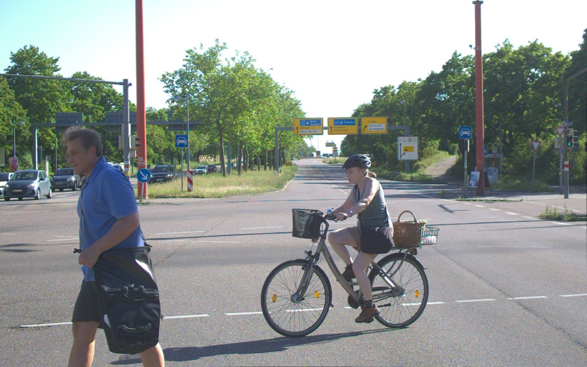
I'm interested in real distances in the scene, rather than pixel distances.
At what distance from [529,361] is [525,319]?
7.75 ft

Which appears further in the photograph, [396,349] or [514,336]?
[514,336]

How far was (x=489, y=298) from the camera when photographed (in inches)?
491

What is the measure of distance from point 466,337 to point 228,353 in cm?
230

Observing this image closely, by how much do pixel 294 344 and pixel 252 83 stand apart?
71122mm

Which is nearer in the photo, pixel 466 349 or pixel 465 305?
pixel 466 349

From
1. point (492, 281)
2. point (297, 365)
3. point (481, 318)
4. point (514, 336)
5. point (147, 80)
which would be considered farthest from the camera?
point (147, 80)

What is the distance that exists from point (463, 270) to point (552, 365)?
741 cm

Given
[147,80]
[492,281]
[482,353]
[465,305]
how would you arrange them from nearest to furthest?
[482,353] < [465,305] < [492,281] < [147,80]

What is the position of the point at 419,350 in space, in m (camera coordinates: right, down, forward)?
(1.10, 1.46, 9.04)

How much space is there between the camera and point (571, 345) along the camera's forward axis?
9.20 meters

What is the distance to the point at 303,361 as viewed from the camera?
332 inches

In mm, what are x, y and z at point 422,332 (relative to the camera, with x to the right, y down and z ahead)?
(1245, 1438, 9949)

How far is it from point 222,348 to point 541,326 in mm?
3326

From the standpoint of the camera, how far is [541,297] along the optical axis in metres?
12.7

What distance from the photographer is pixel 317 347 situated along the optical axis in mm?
9164

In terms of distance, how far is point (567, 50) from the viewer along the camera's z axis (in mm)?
72850

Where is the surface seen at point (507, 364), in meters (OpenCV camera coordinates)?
(1.72, 1.46, 8.36)

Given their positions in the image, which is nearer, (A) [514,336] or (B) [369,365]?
(B) [369,365]

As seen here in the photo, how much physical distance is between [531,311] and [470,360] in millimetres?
3269

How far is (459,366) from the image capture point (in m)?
8.17

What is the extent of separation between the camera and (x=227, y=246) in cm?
1970

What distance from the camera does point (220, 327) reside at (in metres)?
10.2
